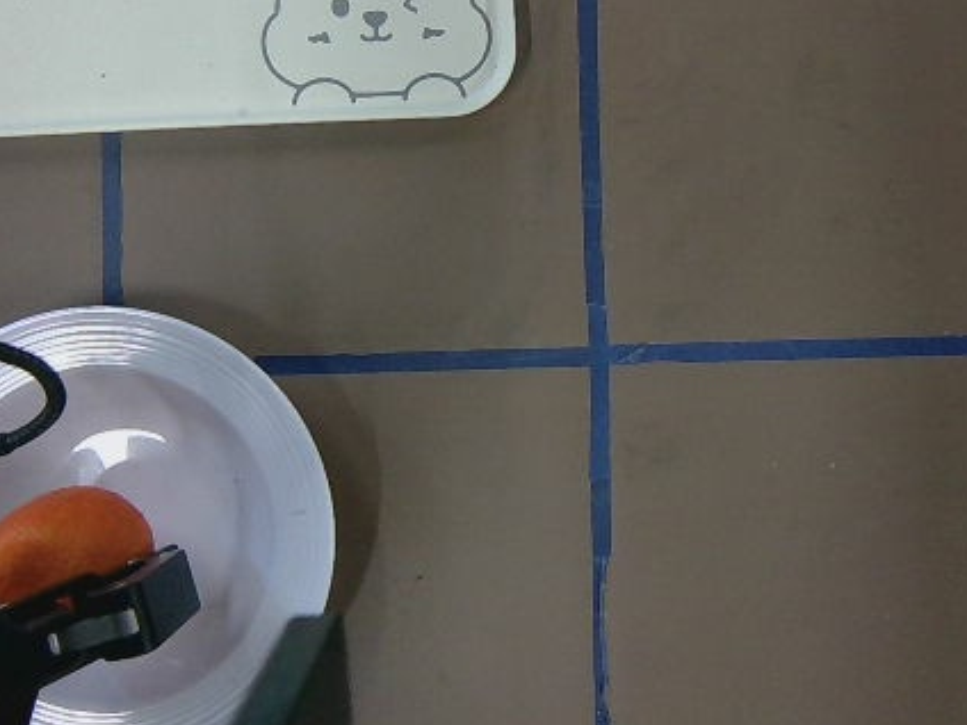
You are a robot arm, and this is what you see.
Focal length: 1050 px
How far apart are the jaw tips and the orange? A rough figure will do. Reply in plain English.
My estimate: 0.39 metres.
Please estimate the fingertips' distance from the plate at (176,422). A rough figure will do. Reply in plain English.
About 0.42 metres.
